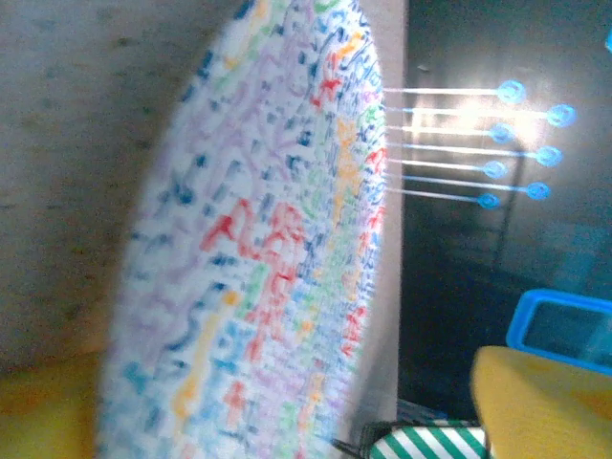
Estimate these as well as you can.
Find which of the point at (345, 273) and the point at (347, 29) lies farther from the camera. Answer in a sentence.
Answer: Of the point at (345, 273) and the point at (347, 29), the one farther from the camera is the point at (345, 273).
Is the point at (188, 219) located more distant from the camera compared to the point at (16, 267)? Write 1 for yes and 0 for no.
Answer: 1
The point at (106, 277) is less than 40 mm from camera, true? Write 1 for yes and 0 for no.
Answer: 0
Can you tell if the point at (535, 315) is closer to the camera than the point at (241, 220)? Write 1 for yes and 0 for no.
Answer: 0
